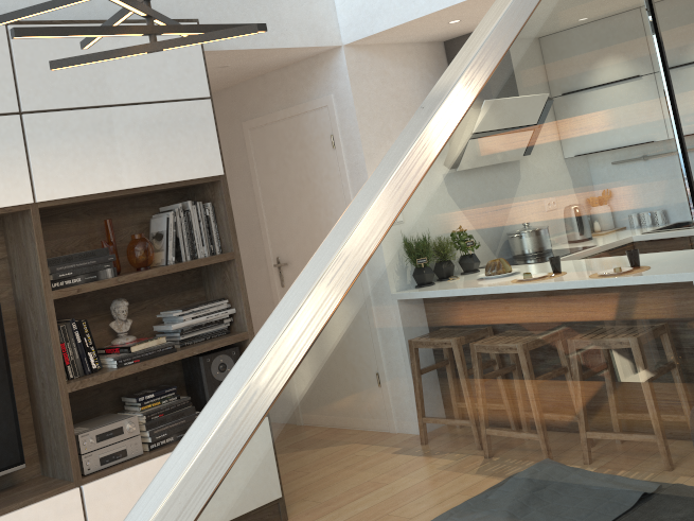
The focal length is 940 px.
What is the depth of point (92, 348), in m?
4.202
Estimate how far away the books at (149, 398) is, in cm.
439.2
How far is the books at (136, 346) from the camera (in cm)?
436.0
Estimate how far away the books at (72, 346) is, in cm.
415.3
